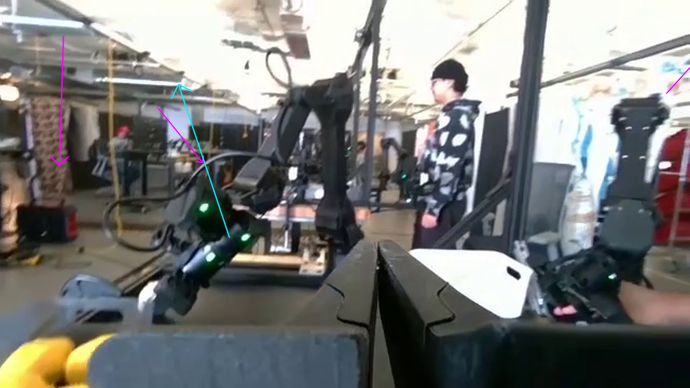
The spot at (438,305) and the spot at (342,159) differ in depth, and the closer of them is the spot at (438,305).
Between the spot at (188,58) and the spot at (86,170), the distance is 197.2 centimetres.
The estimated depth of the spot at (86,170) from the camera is 437.2 centimetres.
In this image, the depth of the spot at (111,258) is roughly 314.3 centimetres.
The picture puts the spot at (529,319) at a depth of 59.3 centimetres.
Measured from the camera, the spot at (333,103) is 64.7 centimetres away.
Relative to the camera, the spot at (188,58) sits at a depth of 480.9 centimetres.
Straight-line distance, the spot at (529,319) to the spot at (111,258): 355.6 centimetres.
